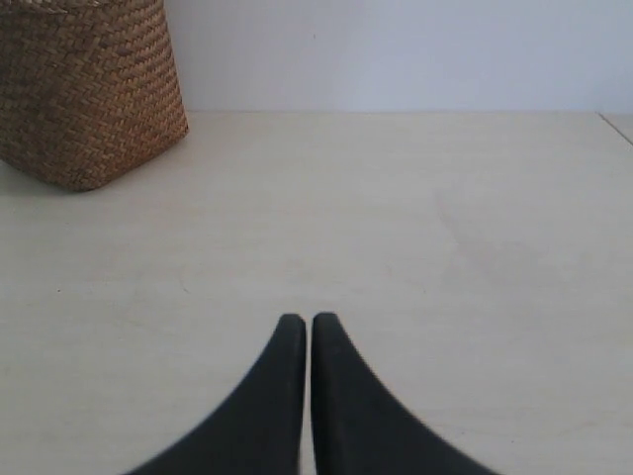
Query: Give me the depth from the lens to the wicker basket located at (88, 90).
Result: 17.5 inches
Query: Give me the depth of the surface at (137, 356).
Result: 13.1 inches
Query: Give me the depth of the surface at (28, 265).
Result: 16.2 inches
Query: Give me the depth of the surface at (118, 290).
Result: 15.2 inches
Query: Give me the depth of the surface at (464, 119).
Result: 25.3 inches
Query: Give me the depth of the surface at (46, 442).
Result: 11.2 inches
